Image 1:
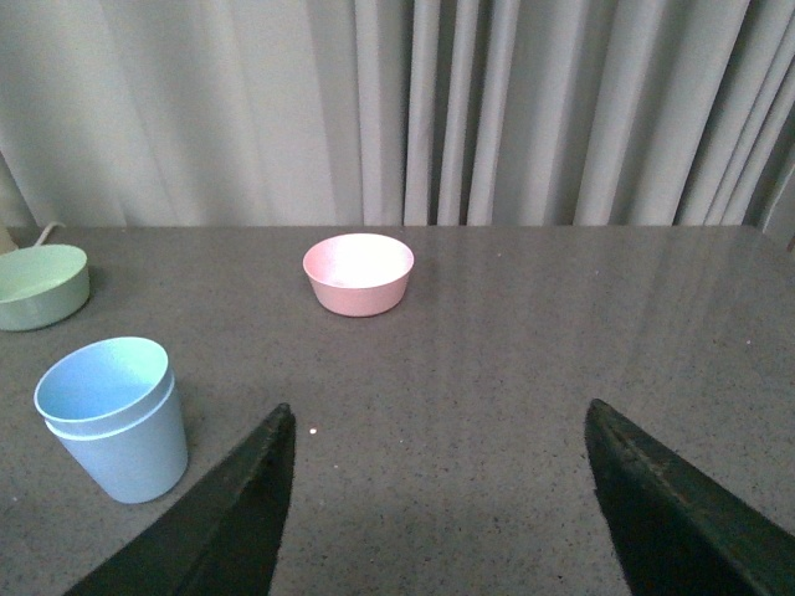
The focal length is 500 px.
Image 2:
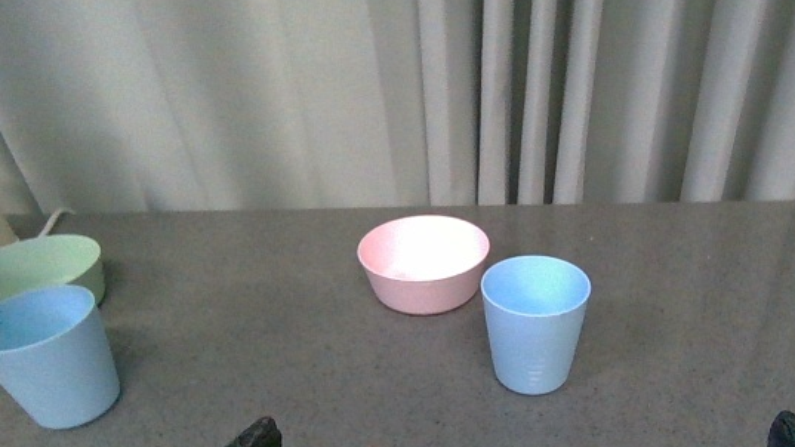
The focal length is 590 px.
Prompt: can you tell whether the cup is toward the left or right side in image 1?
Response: left

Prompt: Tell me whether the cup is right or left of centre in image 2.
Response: right

